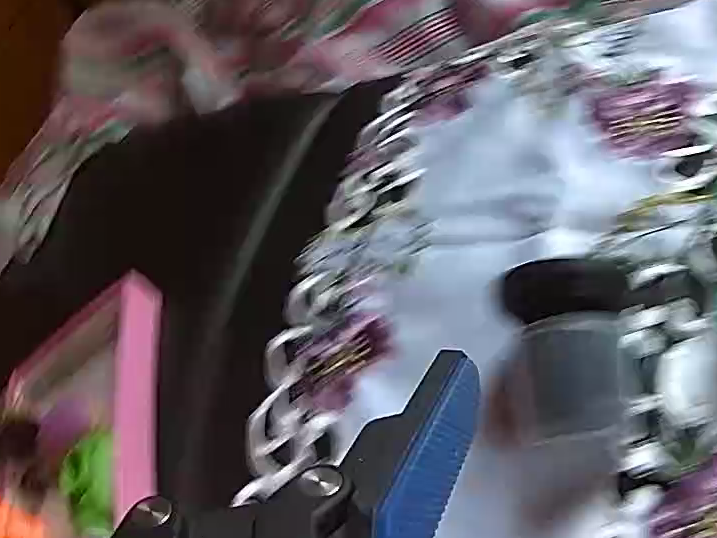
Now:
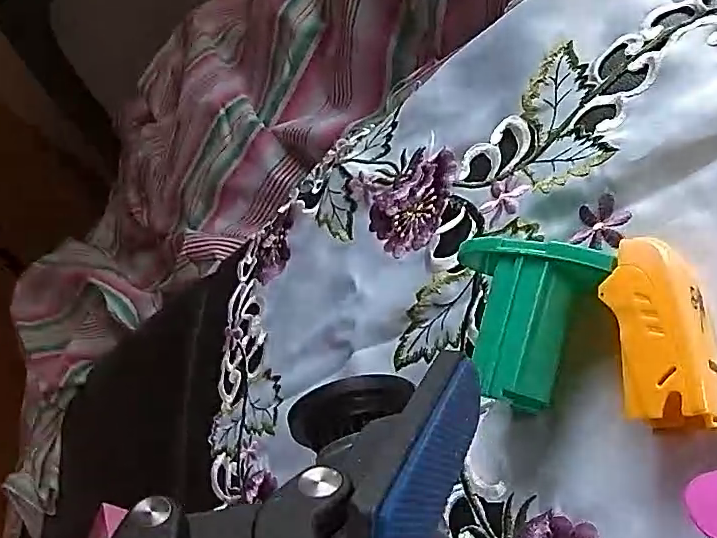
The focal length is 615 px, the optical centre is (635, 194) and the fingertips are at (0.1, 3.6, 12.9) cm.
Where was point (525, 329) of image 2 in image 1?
out of view
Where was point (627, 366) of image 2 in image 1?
out of view
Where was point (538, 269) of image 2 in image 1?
out of view
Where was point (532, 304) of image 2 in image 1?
out of view
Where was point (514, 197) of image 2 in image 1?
out of view
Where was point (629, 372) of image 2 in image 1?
out of view
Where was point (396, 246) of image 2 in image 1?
[613, 147]
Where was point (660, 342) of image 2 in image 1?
out of view
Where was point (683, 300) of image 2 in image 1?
out of view
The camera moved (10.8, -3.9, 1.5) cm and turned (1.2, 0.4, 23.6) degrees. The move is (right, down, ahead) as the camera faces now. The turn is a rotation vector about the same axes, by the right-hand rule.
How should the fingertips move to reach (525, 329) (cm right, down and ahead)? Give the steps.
Match in image 1: out of view, so can't triangulate
Depth by eye: about 21.1 cm
Right of the camera: about -3.9 cm
Down from the camera: about 4.8 cm
Offset = (right, down, depth) - fingertips = (-3.9, 4.8, 21.1) - (0.1, 3.6, 12.9) = (-4.0, 1.2, 8.2) cm
If I closed now, would that point be between the fingertips? no
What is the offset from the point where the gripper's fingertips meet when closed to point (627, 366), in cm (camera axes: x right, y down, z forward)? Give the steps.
Match in image 1: out of view, so can't triangulate
Depth by eye: about 19.6 cm
Right of the camera = (x - centre x) * depth / focal length = (627 - 635) * 19.6 / 615 = -0.3 cm
Down from the camera = (y - centre y) * depth / focal length = (366 - 194) * 19.6 / 615 = 5.5 cm
Offset = (right, down, depth) - fingertips = (-0.3, 5.5, 19.6) - (0.1, 3.6, 12.9) = (-0.4, 1.9, 6.7) cm
If I closed now, would that point be between the fingertips? no
